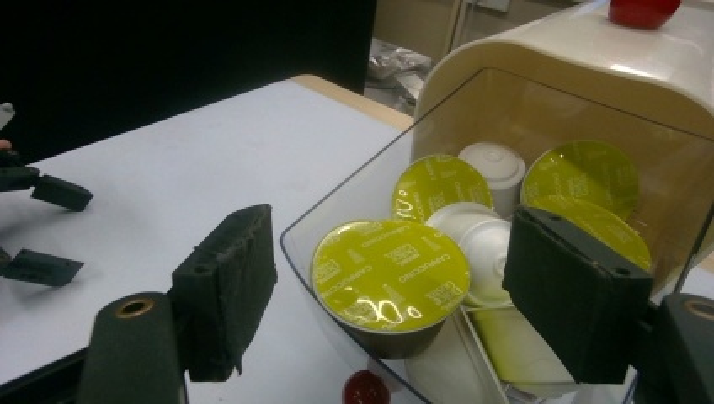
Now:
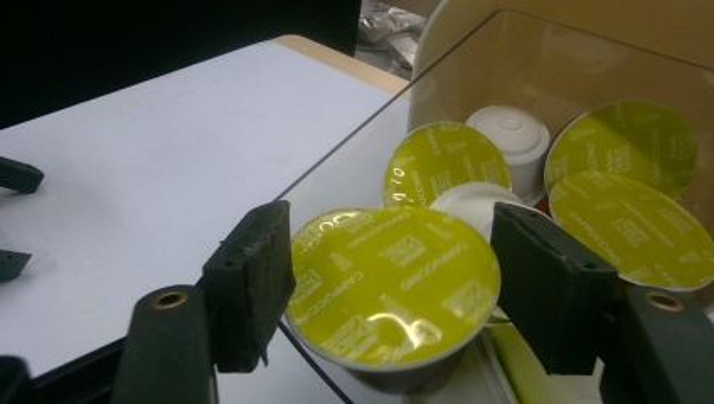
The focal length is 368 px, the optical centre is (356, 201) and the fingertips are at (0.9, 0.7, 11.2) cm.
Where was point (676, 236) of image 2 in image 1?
[618, 245]
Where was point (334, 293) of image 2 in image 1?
[349, 279]
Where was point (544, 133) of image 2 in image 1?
[521, 165]
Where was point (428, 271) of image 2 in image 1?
[419, 271]
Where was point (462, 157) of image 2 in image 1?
[453, 182]
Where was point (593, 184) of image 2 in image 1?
[557, 205]
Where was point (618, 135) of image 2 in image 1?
[576, 167]
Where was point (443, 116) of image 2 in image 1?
[440, 150]
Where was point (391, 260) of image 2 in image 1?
[393, 260]
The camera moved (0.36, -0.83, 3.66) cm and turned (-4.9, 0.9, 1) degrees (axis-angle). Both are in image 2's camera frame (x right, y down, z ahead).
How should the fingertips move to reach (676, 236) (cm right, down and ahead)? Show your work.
In image 1: (618, 245)
Lens distortion: small
Without the rotation = (618, 245) rotated by (4.9, -0.9, -1) degrees = (608, 209)
Parallax in x = 608 − 676 = -68 px
Pixels from centre = 608 − 356 = 252 px
Depth = (focal length × move right − pixels from centre × move ahead) / parallax = (368 × 0.36 − 252 × 3.66) / (-68) = (132.48 − 922.32) / (-68) = -789.84 / (-68) = 11.6 cm
Right of the camera = (x − centre x) × depth / focal length = (676 − 356) × 11.6 / 368 = 10.1 cm
Down from the camera = (y − centre y) × depth / focal length = (236 − 201) × 11.6 / 368 = 1.1 cm
Offset = (right, down, depth) − fingertips = (10.1, 1.1, 11.6) − (0.9, 0.7, 11.2) = (9.2, 0.4, 0.4) cm
Between the fingers? no
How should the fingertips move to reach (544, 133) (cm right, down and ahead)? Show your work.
In image 1: (521, 165)
Lens distortion: small
Without the rotation = (521, 165) rotated by (4.9, -0.9, -1) degrees = (515, 130)
Parallax in x = 515 − 544 = -29 px
Pixels from centre = 515 − 356 = 159 px
Depth = (focal length × move right − pixels from centre × move ahead) / parallax = (368 × 0.36 − 159 × 3.66) / (-29) = (132.48 − 581.94) / (-29) = -449.46 / (-29) = 15.5 cm
Right of the camera = (x − centre x) × depth / focal length = (544 − 356) × 15.5 / 368 = 7.9 cm
Down from the camera = (y − centre y) × depth / focal length = (133 − 201) × 15.5 / 368 = -2.9 cm
Offset = (right, down, depth) − fingertips = (7.9, -2.9, 15.5) − (0.9, 0.7, 11.2) = (7.0, -3.6, 4.3) cm
Between the fingers? no
